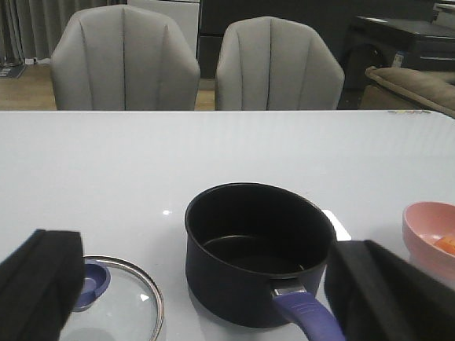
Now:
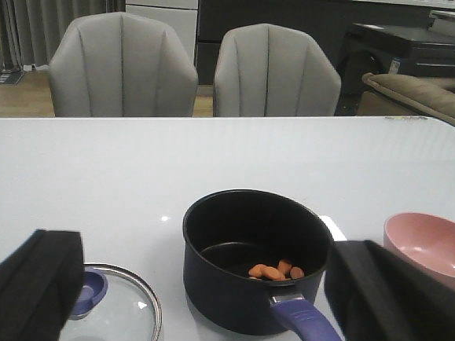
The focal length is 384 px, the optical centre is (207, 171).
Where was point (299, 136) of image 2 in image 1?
[301, 130]
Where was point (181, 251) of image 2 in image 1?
[183, 244]
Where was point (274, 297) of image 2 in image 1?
[276, 290]
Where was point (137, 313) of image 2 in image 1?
[139, 305]
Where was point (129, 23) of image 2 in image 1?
[130, 15]
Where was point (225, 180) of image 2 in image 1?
[227, 173]
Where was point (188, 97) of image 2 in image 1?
[190, 91]
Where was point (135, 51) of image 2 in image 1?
[137, 44]
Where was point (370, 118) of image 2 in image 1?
[373, 112]
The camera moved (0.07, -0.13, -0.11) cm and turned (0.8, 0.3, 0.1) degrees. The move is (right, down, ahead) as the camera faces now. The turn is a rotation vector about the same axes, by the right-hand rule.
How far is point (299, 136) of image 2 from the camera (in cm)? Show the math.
Same point in image 1: (301, 130)
Lens distortion: small
Corrected for the turn = (301, 130) rotated by (-0.8, -0.3, -0.1) degrees = (299, 135)
Shift in y = 135 - 136 = -1 px, too small to triangulate
Estimated depth ~ 91.6 cm
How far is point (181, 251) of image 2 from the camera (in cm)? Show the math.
Same point in image 1: (183, 244)
Lens distortion: small
Corrected for the turn = (183, 244) rotated by (-0.8, -0.3, -0.1) degrees = (181, 250)
Shift in y = 250 - 251 = -1 px, too small to triangulate
Estimated depth ~ 52.4 cm
